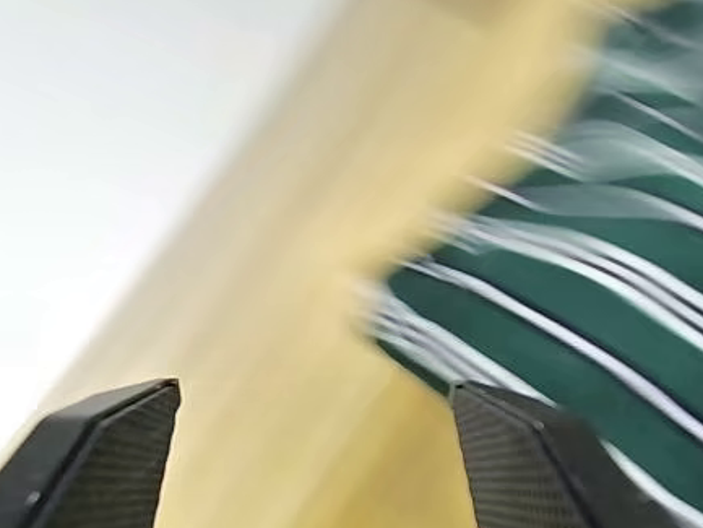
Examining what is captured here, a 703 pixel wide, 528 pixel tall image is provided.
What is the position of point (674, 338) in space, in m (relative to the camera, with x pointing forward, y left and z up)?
(0.140, -0.087, -0.021)

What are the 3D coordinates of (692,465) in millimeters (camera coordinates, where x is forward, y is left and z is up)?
(118, -80, -48)

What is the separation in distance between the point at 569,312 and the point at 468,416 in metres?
0.087

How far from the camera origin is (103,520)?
62 mm

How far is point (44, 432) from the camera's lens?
0.204 ft

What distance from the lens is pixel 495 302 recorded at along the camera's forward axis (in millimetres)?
189

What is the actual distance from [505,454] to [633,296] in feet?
0.329

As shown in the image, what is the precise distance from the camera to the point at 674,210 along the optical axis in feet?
0.546

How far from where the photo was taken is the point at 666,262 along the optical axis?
156 millimetres

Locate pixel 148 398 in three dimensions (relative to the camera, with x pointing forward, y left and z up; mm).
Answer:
(81, 36, -24)

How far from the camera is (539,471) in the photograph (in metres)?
0.067

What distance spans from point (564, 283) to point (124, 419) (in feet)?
0.489

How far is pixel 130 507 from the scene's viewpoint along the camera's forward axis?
2.79 inches

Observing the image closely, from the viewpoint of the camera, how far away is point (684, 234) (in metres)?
0.159

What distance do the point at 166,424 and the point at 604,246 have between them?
0.493ft

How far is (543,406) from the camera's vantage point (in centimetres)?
7.7
